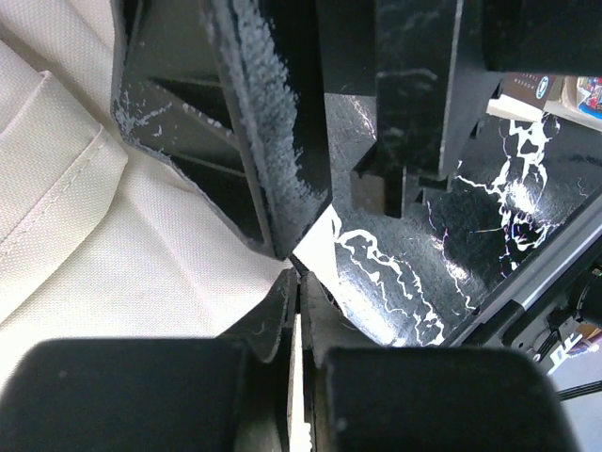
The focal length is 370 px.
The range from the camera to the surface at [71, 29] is 11 centimeters.
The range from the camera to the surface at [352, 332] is 8 centimeters.
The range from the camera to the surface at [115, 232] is 14 centimeters.
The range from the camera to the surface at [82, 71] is 11 centimeters.
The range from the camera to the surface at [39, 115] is 11 centimeters.
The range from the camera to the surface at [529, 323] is 31 centimeters.
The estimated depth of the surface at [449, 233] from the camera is 24 centimeters.
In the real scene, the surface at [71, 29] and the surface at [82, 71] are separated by 1 centimeter, point to point.
